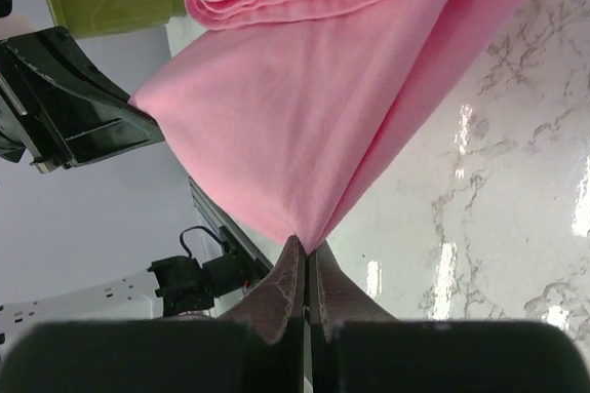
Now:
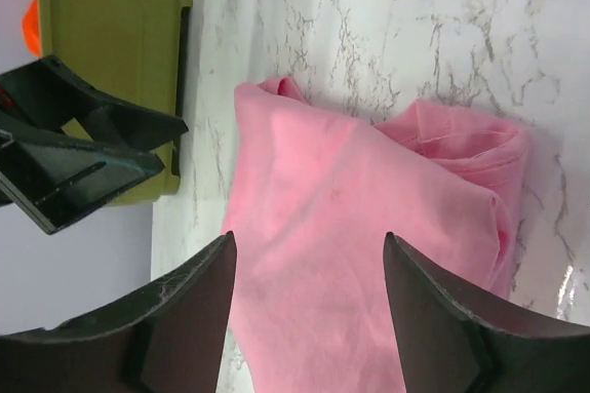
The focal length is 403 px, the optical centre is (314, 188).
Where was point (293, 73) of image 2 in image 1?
out of view
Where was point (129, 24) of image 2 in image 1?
out of view
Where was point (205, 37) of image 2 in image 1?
out of view
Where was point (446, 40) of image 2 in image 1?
out of view
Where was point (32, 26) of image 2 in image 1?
out of view
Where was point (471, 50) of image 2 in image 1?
out of view
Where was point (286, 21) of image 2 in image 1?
out of view
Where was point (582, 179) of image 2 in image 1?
out of view
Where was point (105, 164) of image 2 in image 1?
out of view
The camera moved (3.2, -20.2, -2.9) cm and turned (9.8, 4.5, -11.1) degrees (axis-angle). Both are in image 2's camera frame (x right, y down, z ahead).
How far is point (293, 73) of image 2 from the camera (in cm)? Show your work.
In image 1: out of view, so can't triangulate
Estimated depth ~ 31.2 cm
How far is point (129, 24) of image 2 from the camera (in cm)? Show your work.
In image 1: out of view, so can't triangulate
Estimated depth ~ 48.5 cm
